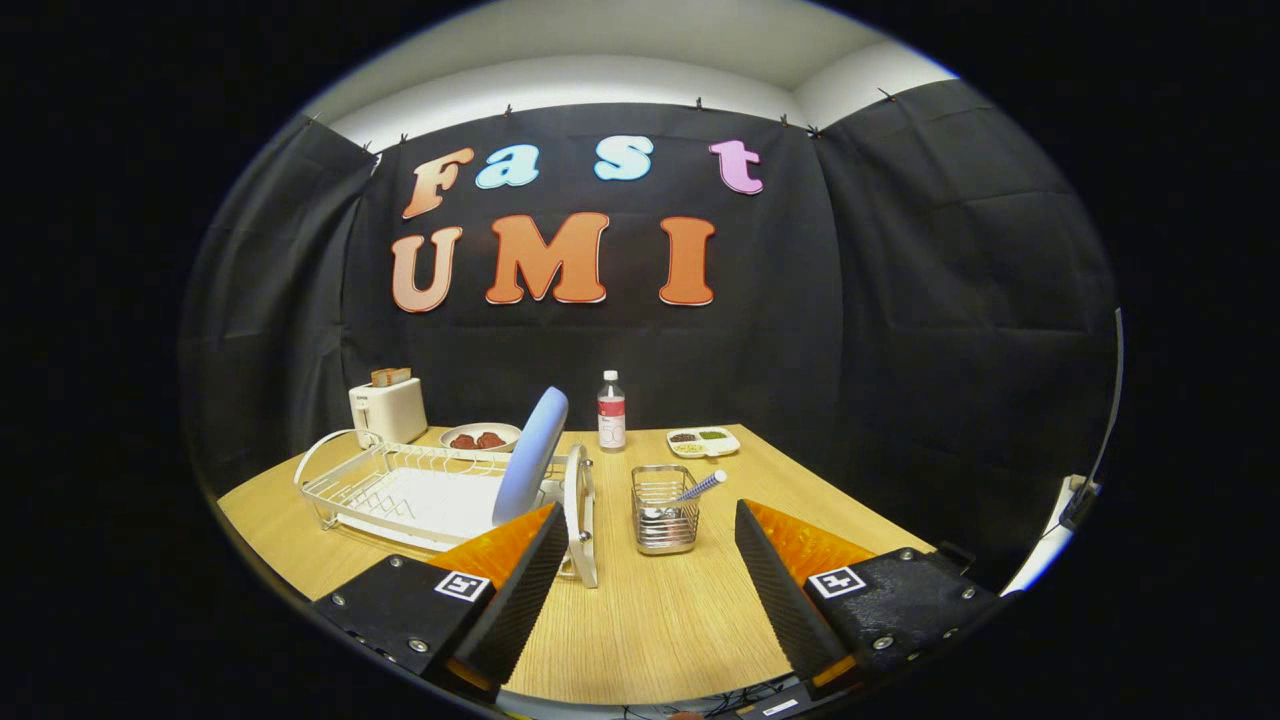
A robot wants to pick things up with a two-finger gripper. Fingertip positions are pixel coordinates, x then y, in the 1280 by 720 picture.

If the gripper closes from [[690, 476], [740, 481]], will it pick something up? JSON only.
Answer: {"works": false, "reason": "misses"}

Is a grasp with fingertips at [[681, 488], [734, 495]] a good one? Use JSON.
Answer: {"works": true}

